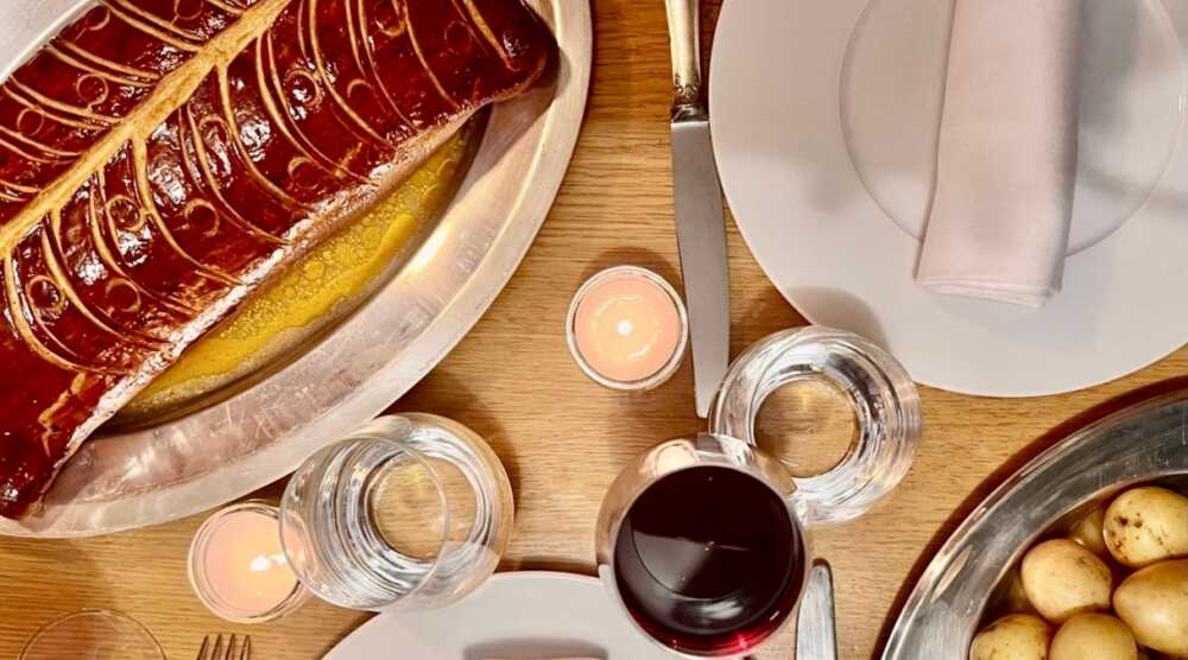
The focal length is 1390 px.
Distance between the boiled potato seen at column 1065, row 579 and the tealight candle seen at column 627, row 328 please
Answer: 209 millimeters
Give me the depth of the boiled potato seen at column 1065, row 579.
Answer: 575 millimeters
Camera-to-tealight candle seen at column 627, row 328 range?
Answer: 598 millimeters
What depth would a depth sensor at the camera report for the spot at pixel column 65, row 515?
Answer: 610 millimeters
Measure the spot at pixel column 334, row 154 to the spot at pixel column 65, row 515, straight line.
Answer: 200 millimeters
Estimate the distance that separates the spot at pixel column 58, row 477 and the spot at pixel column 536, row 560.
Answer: 215 millimeters
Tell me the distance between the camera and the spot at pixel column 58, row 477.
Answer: 614 millimeters
